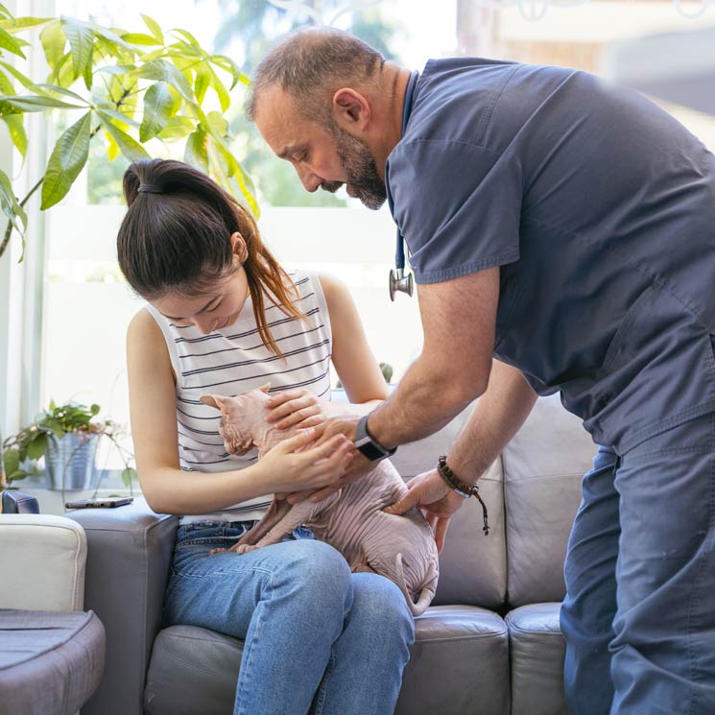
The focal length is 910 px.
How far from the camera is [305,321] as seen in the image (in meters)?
2.01

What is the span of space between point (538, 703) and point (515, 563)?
480mm

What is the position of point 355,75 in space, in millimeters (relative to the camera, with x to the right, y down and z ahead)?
(-3, -452, 1452)

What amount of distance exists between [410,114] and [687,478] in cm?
69

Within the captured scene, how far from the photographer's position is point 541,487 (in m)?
2.37

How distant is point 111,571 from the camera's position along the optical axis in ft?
5.98

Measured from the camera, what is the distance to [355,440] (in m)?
1.66

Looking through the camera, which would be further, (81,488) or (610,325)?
(81,488)

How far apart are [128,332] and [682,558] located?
120 cm

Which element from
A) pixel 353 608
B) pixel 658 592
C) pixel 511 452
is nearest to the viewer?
pixel 658 592

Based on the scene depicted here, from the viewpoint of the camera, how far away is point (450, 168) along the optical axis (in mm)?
1287

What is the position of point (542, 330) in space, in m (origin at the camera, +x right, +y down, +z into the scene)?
(0.28, -0.04, 1.39)

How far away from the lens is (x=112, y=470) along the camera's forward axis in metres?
3.17

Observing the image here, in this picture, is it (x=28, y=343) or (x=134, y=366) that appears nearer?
(x=134, y=366)

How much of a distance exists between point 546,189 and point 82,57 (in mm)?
1348

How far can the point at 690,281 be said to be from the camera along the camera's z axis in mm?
1268

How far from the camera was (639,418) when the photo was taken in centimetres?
129

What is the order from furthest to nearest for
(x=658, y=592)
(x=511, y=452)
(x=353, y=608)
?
(x=511, y=452)
(x=353, y=608)
(x=658, y=592)

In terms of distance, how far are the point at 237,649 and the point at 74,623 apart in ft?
1.02

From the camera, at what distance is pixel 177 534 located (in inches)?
78.5

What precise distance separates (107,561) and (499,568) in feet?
3.33

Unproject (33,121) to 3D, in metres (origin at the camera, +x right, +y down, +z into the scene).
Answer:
(-1.11, -0.81, 3.11)

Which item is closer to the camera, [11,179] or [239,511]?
[239,511]
